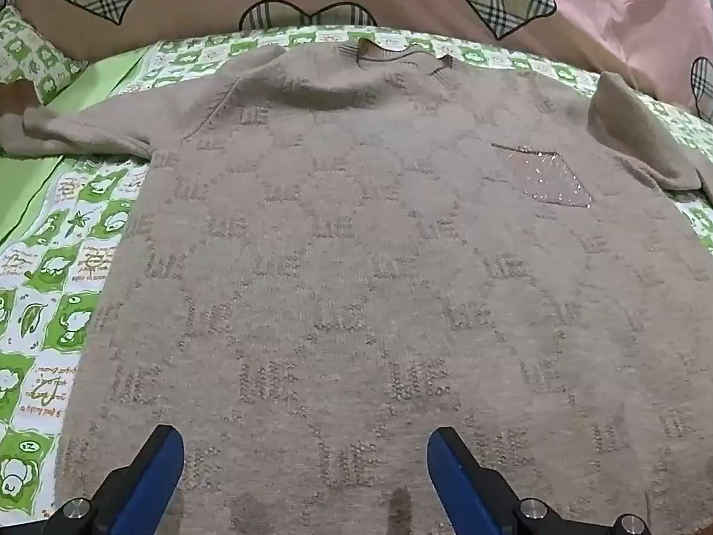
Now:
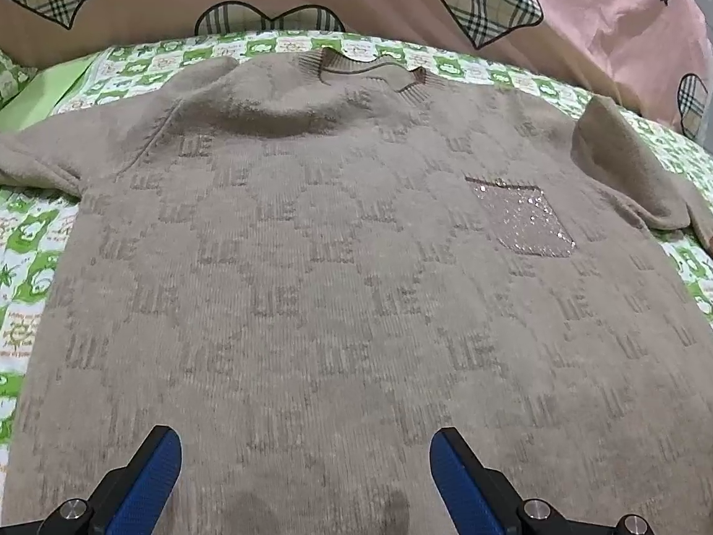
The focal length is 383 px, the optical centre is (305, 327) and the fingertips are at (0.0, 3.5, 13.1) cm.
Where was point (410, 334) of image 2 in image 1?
[450, 251]
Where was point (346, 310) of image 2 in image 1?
[394, 234]
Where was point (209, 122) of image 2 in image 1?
[265, 97]
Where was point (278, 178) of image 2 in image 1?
[329, 140]
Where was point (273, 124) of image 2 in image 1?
[321, 98]
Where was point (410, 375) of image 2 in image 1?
[451, 281]
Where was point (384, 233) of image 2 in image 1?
[423, 181]
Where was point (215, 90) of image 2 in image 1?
[269, 70]
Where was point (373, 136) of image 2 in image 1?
[408, 111]
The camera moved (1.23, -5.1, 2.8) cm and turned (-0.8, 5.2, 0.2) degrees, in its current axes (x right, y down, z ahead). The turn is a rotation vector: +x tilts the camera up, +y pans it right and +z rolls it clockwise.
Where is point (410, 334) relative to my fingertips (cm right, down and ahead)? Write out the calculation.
Same point in image 1: (450, 251)
Lens distortion: small
Without the rotation = (450, 251) rotated by (0.8, -5.2, -0.2) degrees = (412, 247)
Disparity in y = 247 - 334 = -87 px
Pixels from centre = 247 - 327 = -80 px
Depth = (focal length · move down - pixels from centre · move ahead) / disparity = (383 · (-5.1) - (-80) · 2.8) / (-87) = (-1953.3 - (-224)) / (-87) = -1729.3 / (-87) = 19.9 cm
Right of the camera = (x - centre x) · depth / focal length = (410 - 305) · 19.9 / 383 = 5.5 cm
Down from the camera = (y - centre y) · depth / focal length = (334 - 327) · 19.9 / 383 = 0.4 cm
From the fingertips = (right, down, depth) - fingertips = (5.5, 0.4, 19.9) - (0.0, 3.5, 13.1) = (5.5, -3.1, 6.8) cm
Is that point where the fingertips would close? no
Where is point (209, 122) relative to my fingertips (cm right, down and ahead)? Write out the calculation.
Same point in image 1: (265, 97)
Lens distortion: too large to triangulate
Depth by eye ≈ 26.9 cm
Right of the camera ≈ -7.7 cm
Down from the camera ≈ -16.5 cm
From the fingertips = (right, down, depth) - fingertips = (-7.7, -16.5, 26.9) - (0.0, 3.5, 13.1) = (-7.7, -20.0, 13.8) cm
Is that point where the fingertips would close? no
